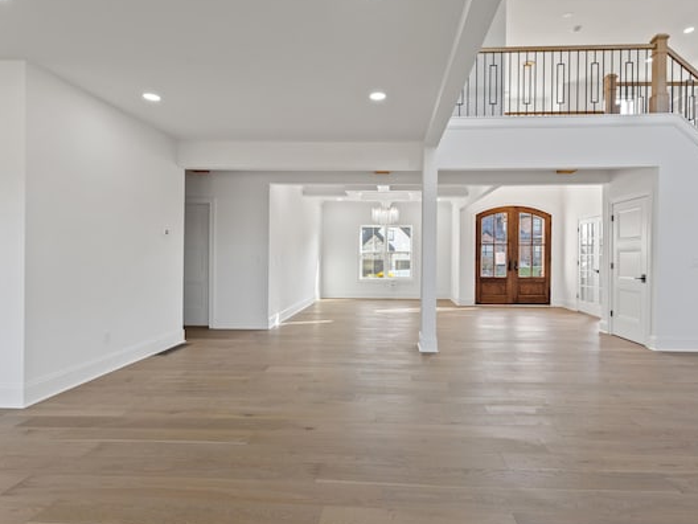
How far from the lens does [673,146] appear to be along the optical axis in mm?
5388

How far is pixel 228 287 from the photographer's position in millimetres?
7313

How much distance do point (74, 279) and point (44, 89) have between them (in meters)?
1.61

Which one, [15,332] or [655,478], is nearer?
[655,478]

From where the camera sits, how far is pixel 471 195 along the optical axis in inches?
363

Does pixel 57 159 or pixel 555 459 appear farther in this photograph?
pixel 57 159

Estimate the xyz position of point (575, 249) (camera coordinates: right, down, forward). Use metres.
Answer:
(5.25, -0.29, 9.86)

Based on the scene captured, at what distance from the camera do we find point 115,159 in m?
4.71

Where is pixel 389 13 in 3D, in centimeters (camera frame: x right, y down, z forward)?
(26, -154, 273)

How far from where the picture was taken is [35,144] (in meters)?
3.67

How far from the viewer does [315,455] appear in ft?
8.43

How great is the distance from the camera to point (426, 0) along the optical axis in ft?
8.35

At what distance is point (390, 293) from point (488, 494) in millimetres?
10228

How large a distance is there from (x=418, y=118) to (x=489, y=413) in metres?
3.10

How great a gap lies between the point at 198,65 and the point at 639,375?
16.3 feet

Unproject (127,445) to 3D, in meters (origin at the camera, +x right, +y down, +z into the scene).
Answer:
(-1.34, 1.12, 2.78)

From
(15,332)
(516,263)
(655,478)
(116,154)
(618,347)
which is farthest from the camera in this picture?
(516,263)

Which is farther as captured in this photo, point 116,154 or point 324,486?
point 116,154

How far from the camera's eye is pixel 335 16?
110 inches

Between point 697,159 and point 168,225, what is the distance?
681 centimetres

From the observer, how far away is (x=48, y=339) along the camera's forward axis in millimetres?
3819

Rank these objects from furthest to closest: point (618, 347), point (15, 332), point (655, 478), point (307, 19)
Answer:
point (618, 347)
point (15, 332)
point (307, 19)
point (655, 478)

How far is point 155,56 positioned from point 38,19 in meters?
0.72
